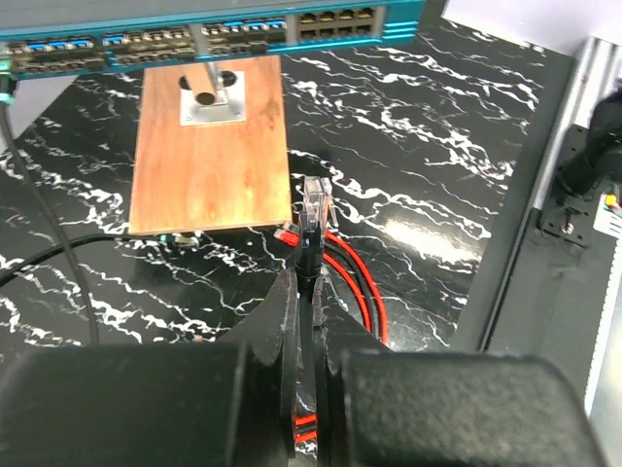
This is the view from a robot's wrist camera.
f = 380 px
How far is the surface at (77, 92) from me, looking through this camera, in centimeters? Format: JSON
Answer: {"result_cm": 61.8}
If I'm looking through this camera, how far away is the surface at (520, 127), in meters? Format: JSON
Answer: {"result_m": 0.595}
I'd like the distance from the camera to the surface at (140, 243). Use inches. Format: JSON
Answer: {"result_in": 20.4}
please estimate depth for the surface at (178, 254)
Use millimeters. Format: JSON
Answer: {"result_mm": 512}
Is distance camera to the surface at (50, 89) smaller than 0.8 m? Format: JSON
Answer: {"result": true}
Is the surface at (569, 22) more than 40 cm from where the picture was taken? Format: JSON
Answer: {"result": true}
